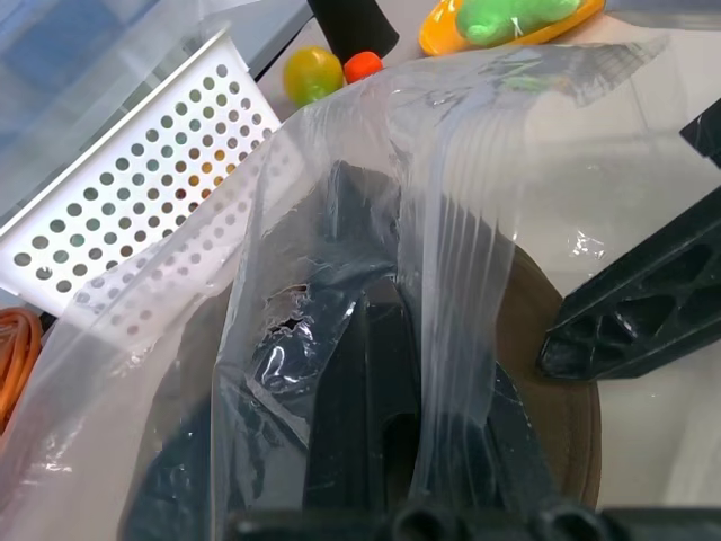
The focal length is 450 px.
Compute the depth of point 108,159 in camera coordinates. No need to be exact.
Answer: Around 32 cm.
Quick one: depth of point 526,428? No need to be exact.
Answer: 6 cm, roughly.
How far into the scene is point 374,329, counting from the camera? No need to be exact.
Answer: That's 7 cm.
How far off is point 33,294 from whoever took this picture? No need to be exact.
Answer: 31 cm or so.
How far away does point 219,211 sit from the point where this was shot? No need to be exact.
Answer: Maybe 37 cm.
